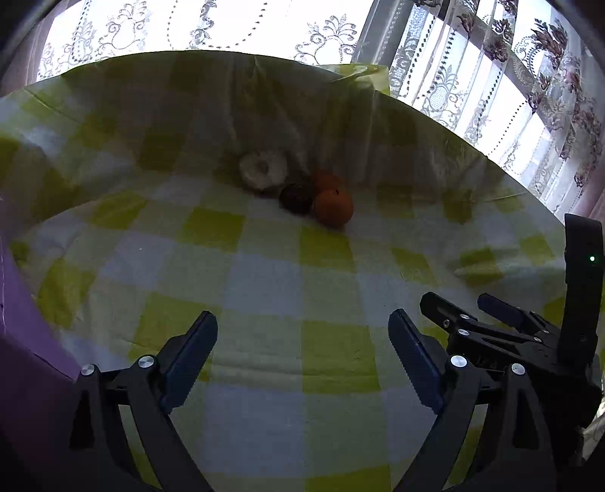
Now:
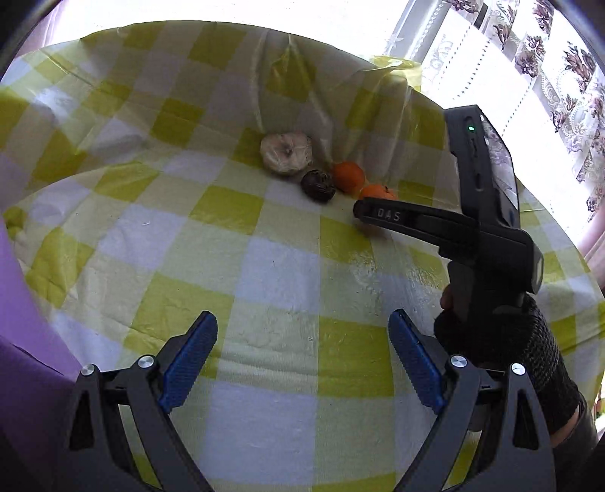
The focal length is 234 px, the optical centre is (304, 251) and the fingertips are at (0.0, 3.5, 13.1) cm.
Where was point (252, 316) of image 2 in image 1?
[240, 323]
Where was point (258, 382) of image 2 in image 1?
[249, 383]
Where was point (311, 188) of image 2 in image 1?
[290, 201]
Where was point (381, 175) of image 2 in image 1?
[358, 180]
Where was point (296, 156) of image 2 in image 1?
[273, 172]
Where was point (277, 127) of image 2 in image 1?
[253, 146]
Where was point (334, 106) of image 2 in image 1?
[305, 120]
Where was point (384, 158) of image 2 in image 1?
[360, 163]
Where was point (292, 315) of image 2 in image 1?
[278, 320]
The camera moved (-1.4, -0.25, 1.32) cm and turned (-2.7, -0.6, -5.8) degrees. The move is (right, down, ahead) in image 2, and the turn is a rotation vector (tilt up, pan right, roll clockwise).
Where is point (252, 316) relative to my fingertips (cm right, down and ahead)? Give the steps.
Same point in image 1: (240, 323)
Lens distortion: too large to triangulate
Depth by eye ≈ 13.9 cm
Right of the camera ≈ -3.3 cm
Down from the camera ≈ 4.1 cm
From the fingertips = (right, down, depth) − fingertips = (-3.3, 4.1, 13.9) − (0.0, 3.5, 13.1) = (-3.3, 0.6, 0.8) cm
Between the fingers? maybe
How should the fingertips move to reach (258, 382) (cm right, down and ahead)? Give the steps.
Same point in image 1: (249, 383)
Lens distortion: significant, but it mostly cancels in the depth
Without the rotation = (249, 383) rotated by (2.7, 0.6, 5.8) degrees = (241, 363)
Shift in y = 363 − 382 = -19 px
Pixels from centre = 363 − 251 = 112 px
Depth = (focal length × move down − pixels from centre × move ahead) ÷ shift = (234 × (-0.25) − 112 × 1.32) ÷ (-19) = (-58.5 − 147.84) ÷ (-19) = -206.34 ÷ (-19) = 10.9 cm
Right of the camera ≈ -2.5 cm
Down from the camera ≈ 7.1 cm
From the fingertips = (right, down, depth) − fingertips = (-2.5, 7.1, 10.9) − (0.0, 3.5, 13.1) = (-2.5, 3.6, -2.2) cm
Between the fingers? no
